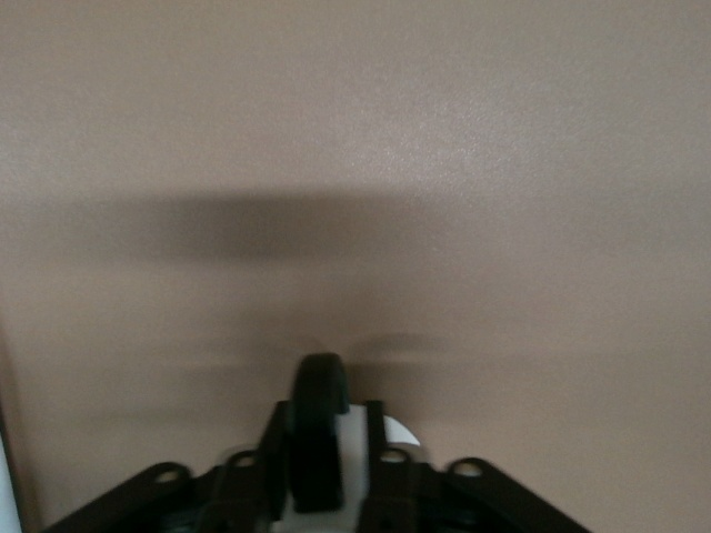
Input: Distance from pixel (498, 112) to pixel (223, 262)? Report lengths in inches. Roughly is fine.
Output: Close to 5 in.
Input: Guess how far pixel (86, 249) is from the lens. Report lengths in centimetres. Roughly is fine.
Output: Around 19 cm.
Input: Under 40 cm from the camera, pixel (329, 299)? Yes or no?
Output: yes
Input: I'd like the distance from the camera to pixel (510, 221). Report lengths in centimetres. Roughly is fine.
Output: The depth is 18 cm.
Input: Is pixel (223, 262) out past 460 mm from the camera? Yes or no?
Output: no
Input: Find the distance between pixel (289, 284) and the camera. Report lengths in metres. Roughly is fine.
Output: Maybe 0.19 m.
